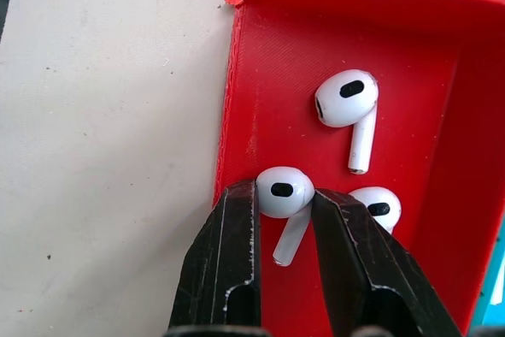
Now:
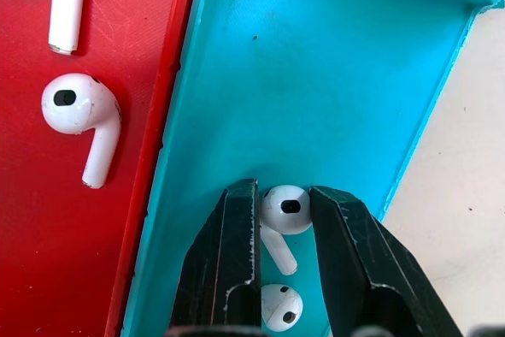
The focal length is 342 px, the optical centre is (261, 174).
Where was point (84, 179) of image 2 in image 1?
hidden
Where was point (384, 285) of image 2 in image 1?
on the gripper
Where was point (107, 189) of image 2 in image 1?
hidden
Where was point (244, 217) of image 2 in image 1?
on the gripper
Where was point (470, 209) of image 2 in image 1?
out of view
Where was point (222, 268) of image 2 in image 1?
on the gripper
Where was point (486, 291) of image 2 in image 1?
out of view
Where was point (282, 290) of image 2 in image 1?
out of view
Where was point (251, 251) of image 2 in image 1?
on the gripper
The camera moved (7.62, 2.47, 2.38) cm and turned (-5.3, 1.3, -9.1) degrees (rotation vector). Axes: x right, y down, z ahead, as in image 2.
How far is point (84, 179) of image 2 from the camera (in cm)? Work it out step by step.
Match in image 1: hidden, so can't triangulate
Depth by eye ≈ 9.2 cm
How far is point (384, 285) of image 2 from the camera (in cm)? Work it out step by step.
Match in image 1: it moves with the camera, so can't triangulate
Depth by eye ≈ 6.0 cm
